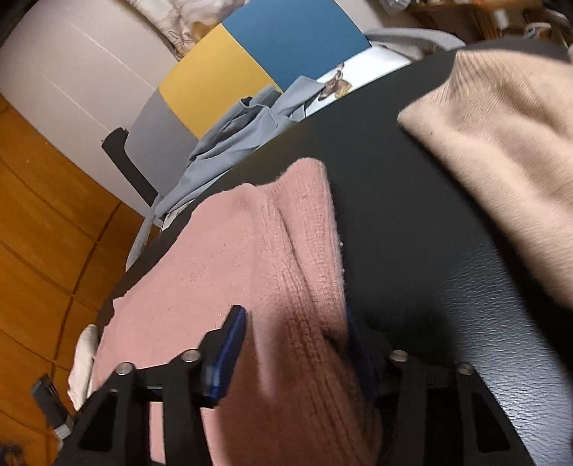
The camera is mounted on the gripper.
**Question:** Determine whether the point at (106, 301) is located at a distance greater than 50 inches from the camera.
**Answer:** nope

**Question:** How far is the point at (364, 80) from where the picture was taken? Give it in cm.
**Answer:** 48.7 centimeters or so.

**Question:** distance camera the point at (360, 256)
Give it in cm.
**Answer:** 13.8 centimeters, roughly.

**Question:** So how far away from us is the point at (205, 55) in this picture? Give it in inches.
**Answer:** Looks like 25.9 inches.

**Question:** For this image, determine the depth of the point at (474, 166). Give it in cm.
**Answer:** It's roughly 9.5 centimeters from the lens.

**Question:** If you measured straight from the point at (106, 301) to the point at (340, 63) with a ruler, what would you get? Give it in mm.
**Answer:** Estimated: 1227 millimeters.

